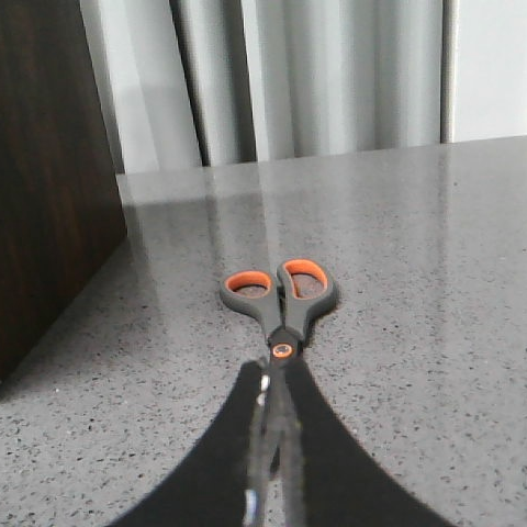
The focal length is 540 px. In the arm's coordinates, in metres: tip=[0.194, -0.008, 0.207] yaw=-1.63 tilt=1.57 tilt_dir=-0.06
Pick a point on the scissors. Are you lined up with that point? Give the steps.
Scissors: at (281, 316)
Where the gripper would land, going straight down: below the picture
Gap right in the picture ≈ -0.002 m
Gap up in the picture ≈ 0.195 m
Picture right, in the arm's axes = (cos(yaw), sin(yaw)) = (cos(-1.63), sin(-1.63)) = (-0.059, -0.998)
Picture up, in the arm's axes = (-sin(yaw), cos(yaw)) = (0.998, -0.059)
Move = gap right * picture right + gap up * picture up = -0.002 * (-0.059, -0.998) + 0.195 * (0.998, -0.059) = (0.195, -0.010) m
Goal = tip + move = (0.194, -0.008) + (0.195, -0.010) = (0.389, -0.018) m
Distance to move = sqrt(0.195^2 + (-0.010)^2) = 0.195 m
Lined up (within 0.02 m)? 0.195 >= 0.02, so no
